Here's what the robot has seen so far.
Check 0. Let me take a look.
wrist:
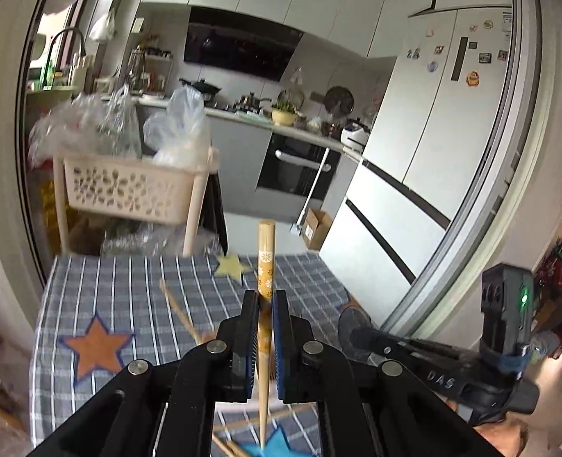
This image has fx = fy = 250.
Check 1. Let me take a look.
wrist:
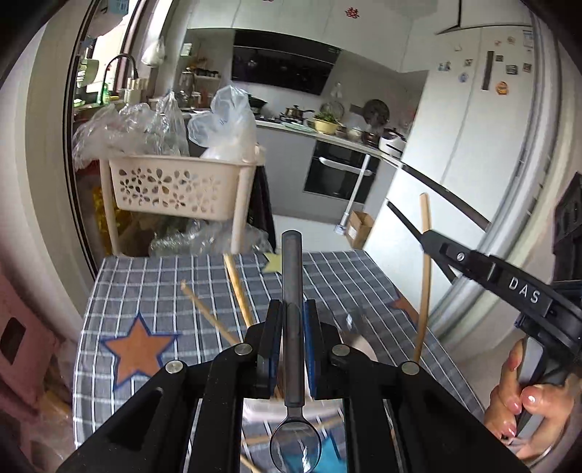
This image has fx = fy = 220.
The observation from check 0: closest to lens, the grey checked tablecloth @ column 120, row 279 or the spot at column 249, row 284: the grey checked tablecloth @ column 120, row 279
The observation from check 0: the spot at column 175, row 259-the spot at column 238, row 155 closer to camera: the spot at column 175, row 259
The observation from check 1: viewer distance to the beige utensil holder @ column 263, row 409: 21 cm
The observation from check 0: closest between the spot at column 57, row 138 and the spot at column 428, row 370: the spot at column 428, row 370
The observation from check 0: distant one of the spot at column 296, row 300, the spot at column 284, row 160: the spot at column 284, row 160
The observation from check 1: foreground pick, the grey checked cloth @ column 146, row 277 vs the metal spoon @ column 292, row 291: the metal spoon
